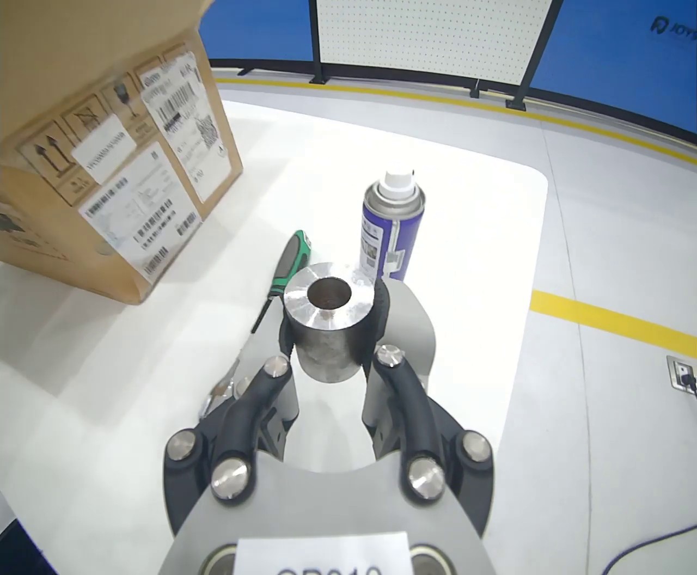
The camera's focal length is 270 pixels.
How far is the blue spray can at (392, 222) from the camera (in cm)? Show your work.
Real size ≈ 4.1 cm
Opposite edges: (361, 219), (419, 226)
Size in pixels = √((419 − 361)² + (226 − 219)²) = 58 px
Depth = focal length × real size / size in pixels = 270 × 4.1 / 58 = 19.1 cm
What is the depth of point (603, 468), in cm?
59.7
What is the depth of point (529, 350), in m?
0.775
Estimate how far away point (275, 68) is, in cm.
214.8
